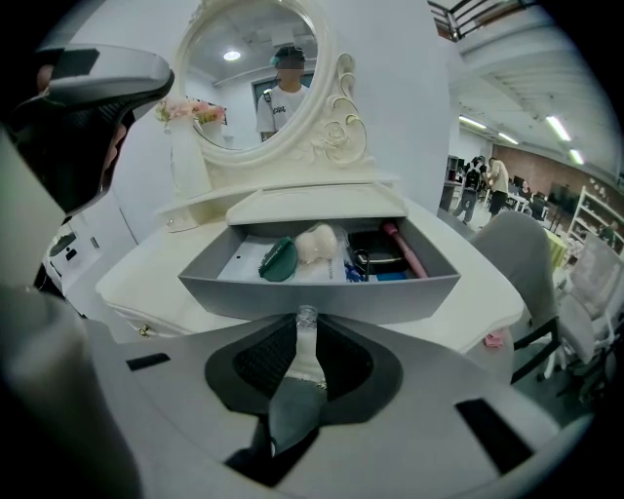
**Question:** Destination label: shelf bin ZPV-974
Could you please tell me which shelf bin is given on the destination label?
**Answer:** Shelf bin ZPV-974

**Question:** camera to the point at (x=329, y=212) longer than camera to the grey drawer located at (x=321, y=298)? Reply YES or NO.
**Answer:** YES.

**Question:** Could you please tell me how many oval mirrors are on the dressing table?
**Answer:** There is one oval mirror on the dressing table.

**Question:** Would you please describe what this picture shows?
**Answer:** A white dressing table with an ornate oval mirror and a vase of pink flowers has an open grey container of small items in front of it, with a room with people and chairs in the background.

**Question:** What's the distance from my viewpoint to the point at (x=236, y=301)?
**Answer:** Its depth is about 12.5 centimeters.

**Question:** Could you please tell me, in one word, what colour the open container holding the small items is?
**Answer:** Grey

